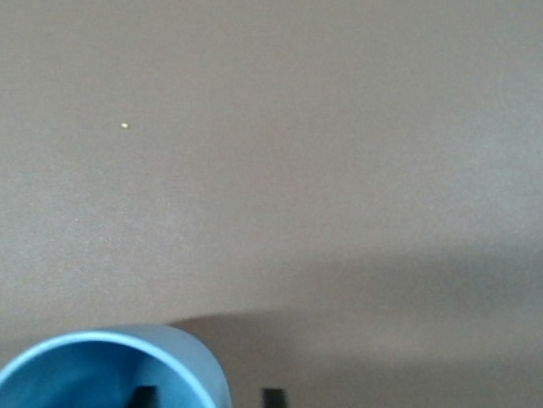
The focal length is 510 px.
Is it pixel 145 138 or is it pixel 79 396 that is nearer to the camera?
pixel 79 396

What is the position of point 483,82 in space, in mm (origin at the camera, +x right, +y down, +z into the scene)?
(103, -59, 261)

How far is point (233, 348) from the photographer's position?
243mm

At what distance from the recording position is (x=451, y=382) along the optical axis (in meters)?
0.244

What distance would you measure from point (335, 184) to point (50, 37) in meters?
0.161

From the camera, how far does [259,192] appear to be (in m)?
0.251

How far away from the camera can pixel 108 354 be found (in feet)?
0.690

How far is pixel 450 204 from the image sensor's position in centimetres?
25.4

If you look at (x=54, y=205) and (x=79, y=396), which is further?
(x=54, y=205)

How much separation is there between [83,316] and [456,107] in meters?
0.210

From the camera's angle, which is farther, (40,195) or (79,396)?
(40,195)

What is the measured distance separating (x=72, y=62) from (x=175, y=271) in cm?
11.7

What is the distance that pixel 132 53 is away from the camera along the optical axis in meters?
0.257

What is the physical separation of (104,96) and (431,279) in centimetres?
18.4

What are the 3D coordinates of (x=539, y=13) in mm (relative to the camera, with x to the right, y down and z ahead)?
(131, -93, 265)

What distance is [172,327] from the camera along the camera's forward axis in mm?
242

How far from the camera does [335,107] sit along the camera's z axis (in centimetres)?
25.7
